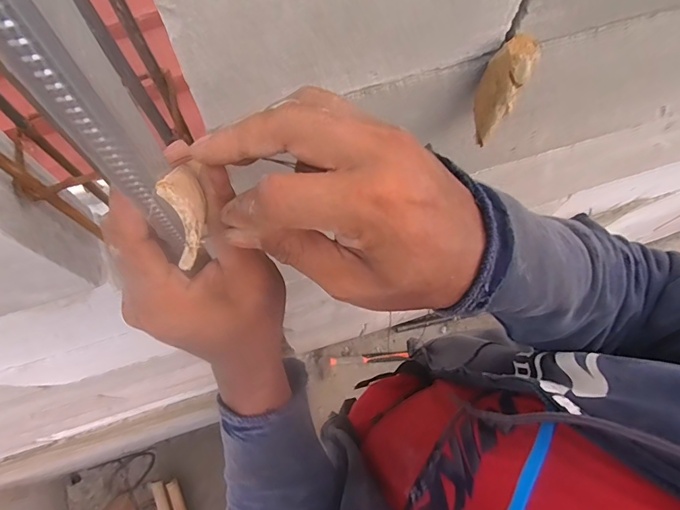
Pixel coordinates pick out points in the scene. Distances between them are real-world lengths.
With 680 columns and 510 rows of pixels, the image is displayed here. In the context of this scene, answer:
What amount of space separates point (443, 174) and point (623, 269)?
166mm

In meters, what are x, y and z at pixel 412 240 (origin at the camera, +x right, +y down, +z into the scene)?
(0.031, -0.006, 0.195)

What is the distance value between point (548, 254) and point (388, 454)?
0.870ft

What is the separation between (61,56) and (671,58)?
55.1 centimetres

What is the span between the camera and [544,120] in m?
0.492

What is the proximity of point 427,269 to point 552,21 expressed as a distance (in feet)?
0.837

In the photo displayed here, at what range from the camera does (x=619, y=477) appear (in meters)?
0.210

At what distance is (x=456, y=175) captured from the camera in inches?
9.51

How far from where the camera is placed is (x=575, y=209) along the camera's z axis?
2.985ft

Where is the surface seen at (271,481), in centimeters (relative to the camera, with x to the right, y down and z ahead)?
(-5.2, 17.0, 31.5)

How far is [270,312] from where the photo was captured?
0.266 m

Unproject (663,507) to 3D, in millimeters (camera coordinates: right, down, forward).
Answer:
(140, 110, 186)

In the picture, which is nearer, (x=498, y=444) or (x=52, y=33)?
(x=52, y=33)

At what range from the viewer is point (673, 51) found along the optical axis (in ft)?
1.491

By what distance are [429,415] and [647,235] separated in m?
1.524

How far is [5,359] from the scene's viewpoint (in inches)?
23.06

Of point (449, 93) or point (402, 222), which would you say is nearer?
point (402, 222)

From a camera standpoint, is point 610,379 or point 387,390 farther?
point 387,390

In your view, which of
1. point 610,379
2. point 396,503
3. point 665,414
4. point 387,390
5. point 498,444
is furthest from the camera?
point 387,390

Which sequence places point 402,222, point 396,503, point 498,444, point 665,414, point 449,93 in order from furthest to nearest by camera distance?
point 449,93
point 396,503
point 498,444
point 665,414
point 402,222

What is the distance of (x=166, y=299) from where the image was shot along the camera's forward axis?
0.737 feet

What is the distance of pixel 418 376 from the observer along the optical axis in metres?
0.534

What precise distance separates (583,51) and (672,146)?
1.558 ft
